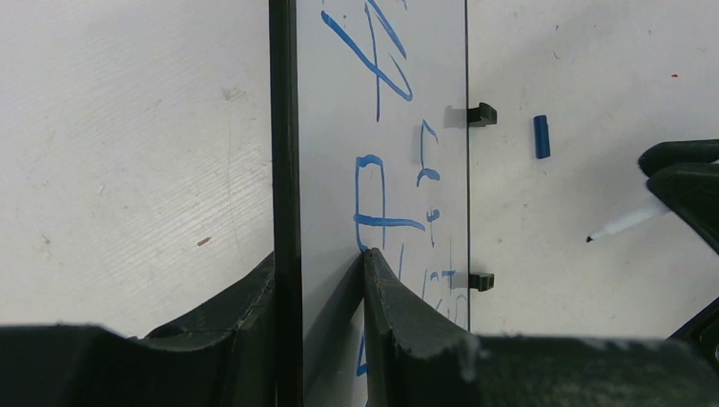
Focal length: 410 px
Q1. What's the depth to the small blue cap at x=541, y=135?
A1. 40.5 cm.

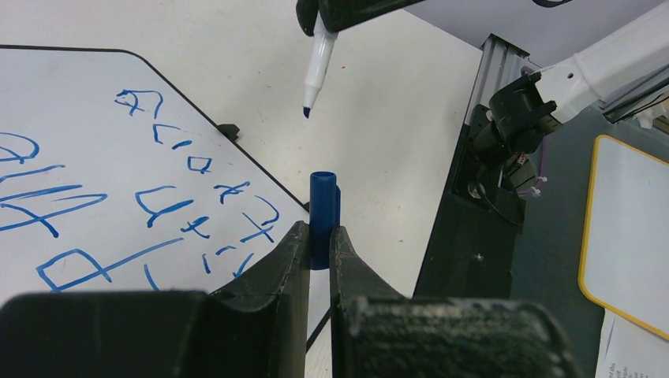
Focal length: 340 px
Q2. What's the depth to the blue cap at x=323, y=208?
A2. 13.7 cm.

